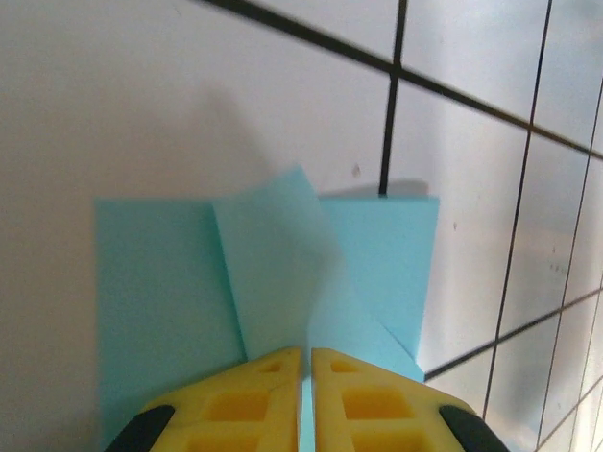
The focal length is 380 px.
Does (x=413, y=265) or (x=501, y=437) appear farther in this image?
(x=501, y=437)

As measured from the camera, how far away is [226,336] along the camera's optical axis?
0.08 m

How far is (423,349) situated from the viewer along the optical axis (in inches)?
5.35

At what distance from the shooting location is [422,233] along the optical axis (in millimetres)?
121

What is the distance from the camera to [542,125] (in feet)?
0.58

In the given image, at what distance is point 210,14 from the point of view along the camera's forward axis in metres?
0.07

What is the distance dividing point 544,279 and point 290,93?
0.657 ft

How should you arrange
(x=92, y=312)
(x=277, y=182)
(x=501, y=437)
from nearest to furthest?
(x=92, y=312)
(x=277, y=182)
(x=501, y=437)

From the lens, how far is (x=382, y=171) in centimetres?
10.6

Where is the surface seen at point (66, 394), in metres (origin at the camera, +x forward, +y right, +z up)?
(0.062, -0.039, -0.028)

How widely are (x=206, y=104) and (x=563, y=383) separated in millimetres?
326

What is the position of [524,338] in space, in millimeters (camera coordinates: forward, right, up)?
(206, 122, -61)

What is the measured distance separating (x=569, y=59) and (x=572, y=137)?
0.142 ft

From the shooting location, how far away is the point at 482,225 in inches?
5.95

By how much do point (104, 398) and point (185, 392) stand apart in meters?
0.01

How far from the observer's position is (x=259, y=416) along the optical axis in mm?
72

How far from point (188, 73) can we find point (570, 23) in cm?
19.8

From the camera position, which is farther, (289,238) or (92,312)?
(289,238)

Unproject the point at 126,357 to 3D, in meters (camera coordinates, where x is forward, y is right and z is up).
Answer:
(0.067, -0.031, -0.024)

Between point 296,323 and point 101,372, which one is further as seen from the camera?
point 296,323

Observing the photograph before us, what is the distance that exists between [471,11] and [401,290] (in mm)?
93

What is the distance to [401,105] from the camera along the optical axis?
0.351 ft

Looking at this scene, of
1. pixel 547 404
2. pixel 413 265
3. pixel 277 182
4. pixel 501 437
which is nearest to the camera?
pixel 277 182
